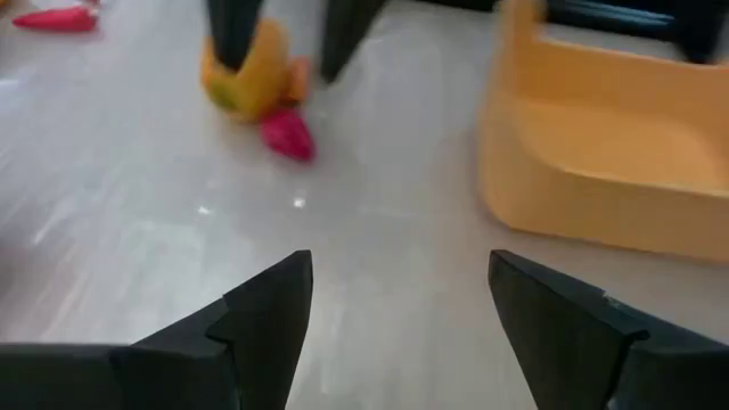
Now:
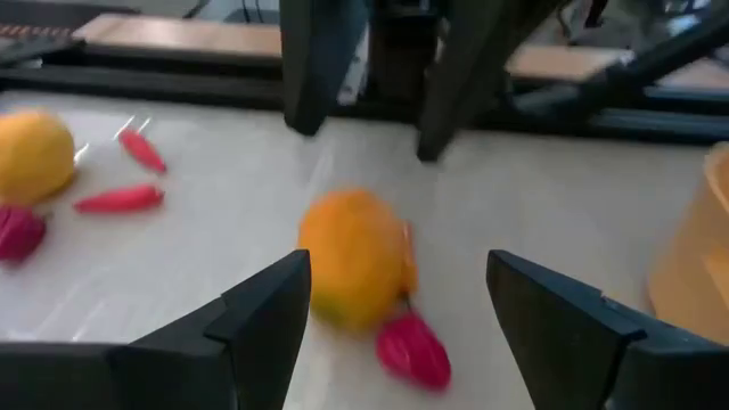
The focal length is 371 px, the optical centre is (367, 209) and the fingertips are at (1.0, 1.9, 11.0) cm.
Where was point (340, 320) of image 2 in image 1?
[233, 108]
